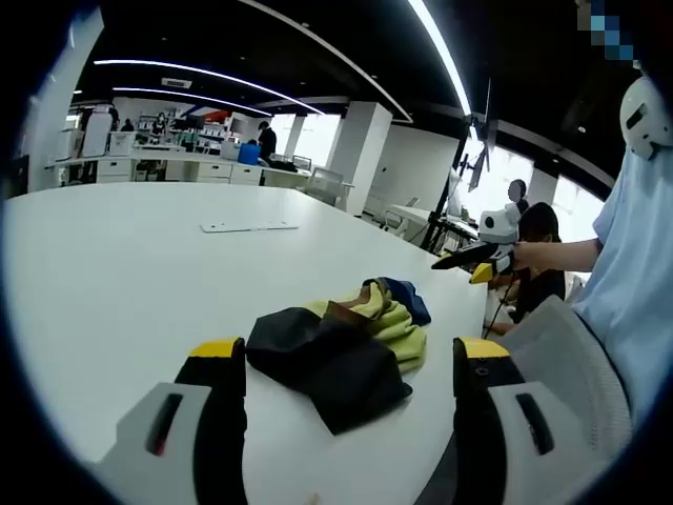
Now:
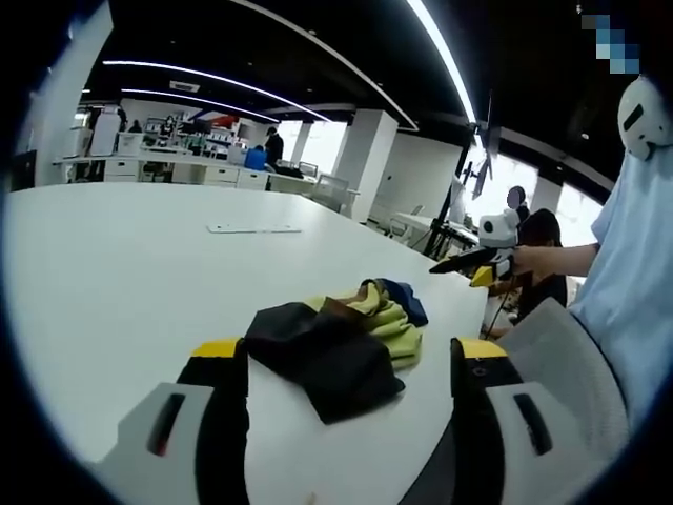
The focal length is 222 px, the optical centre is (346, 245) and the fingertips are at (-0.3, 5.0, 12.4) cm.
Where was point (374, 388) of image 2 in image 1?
[381, 395]
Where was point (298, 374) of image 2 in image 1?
[302, 384]
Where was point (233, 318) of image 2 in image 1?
[233, 318]
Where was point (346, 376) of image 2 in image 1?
[353, 385]
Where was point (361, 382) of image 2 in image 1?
[368, 390]
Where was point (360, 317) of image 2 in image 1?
[364, 321]
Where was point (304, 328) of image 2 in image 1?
[308, 337]
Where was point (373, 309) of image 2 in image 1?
[378, 312]
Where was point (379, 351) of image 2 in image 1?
[385, 356]
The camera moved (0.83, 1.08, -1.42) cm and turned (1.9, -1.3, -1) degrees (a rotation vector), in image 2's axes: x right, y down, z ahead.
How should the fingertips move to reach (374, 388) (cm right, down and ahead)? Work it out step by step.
Match in image 1: (381, 395)
Lens distortion: too large to triangulate
Estimated depth ≈ 19.2 cm
Right of the camera ≈ 2.9 cm
Down from the camera ≈ 14.7 cm
Offset = (right, down, depth) − fingertips = (2.9, 14.7, 19.2) − (-0.3, 5.0, 12.4) = (3.2, 9.7, 6.8) cm
Would closing now pinch that exact spot? no
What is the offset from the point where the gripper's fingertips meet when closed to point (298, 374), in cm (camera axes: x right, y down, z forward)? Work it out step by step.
Match in image 1: (302, 384)
Lens distortion: too large to triangulate
Estimated depth ≈ 19.7 cm
Right of the camera ≈ -5.0 cm
Down from the camera ≈ 13.2 cm
Offset = (right, down, depth) − fingertips = (-5.0, 13.2, 19.7) − (-0.3, 5.0, 12.4) = (-4.7, 8.2, 7.3) cm
Would closing now pinch that exact spot? no
